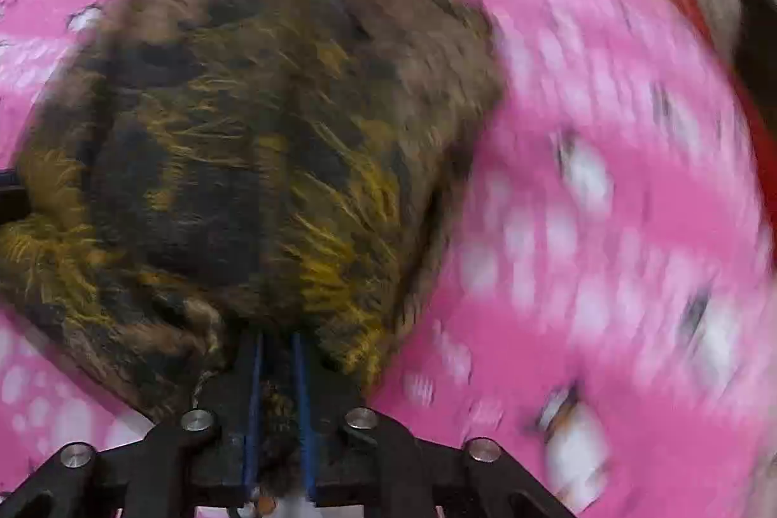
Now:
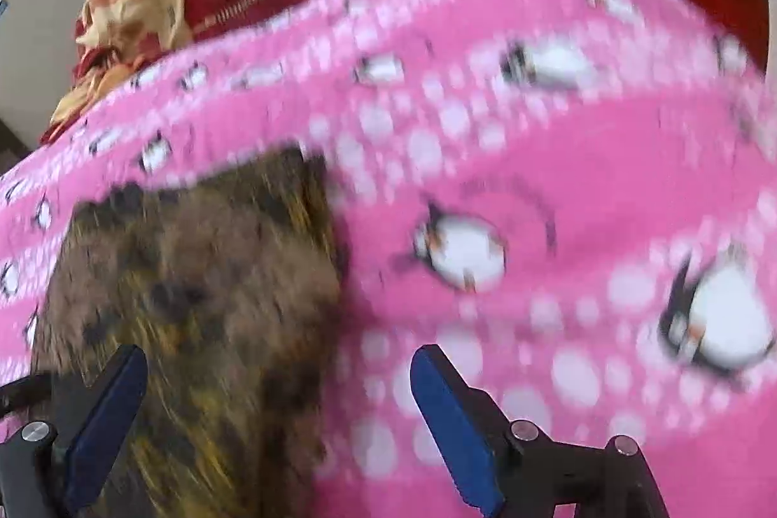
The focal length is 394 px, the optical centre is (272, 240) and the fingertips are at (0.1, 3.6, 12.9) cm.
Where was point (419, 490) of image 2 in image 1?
[510, 321]
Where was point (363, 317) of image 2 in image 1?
[494, 159]
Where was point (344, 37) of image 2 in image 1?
out of view
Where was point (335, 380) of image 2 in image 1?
[464, 192]
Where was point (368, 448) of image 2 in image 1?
[477, 265]
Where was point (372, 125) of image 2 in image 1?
[546, 45]
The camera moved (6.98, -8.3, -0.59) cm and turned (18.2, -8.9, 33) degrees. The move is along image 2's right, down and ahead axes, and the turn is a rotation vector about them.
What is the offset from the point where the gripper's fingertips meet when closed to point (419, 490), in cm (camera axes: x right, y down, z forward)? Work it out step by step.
Match in image 1: (510, 321)
Lens distortion: noticeable, but triangulation still works here
Corrected for the turn = (510, 321) rotated by (-18.2, 8.9, -33) degrees = (666, 276)
Disparity in x = 666 − 419 = 247 px
Pixels from centre = 666 − 272 = 394 px
Depth = (focal length × move right − pixels from centre × move ahead) ÷ disparity = (394 × 6.98 − 394 × (-0.59)) ÷ 247 = (2750.12 − (-232.46)) ÷ 247 = 2982.58 ÷ 247 = 12.1 cm
Right of the camera ≈ 5.6 cm
Down from the camera ≈ 9.6 cm
Offset = (right, down, depth) − fingertips = (5.6, 9.6, 12.1) − (0.1, 3.6, 12.9) = (5.5, 6.0, -0.8) cm
Between the fingers? no
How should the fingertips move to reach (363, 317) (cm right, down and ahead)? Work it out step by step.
Match in image 1: (494, 159)
Lens distortion: too large to triangulate
Depth ≈ 17.0 cm
Right of the camera = (x − centre x) × depth ÷ focal length = (363 − 272) × 17.0 ÷ 394 = 3.9 cm
Down from the camera = (y − centre y) × depth ÷ focal length = (317 − 240) × 17.0 ÷ 394 = 3.3 cm
Offset = (right, down, depth) − fingertips = (3.9, 3.3, 17.0) − (0.1, 3.6, 12.9) = (3.8, -0.3, 4.1) cm
Between the fingers? no
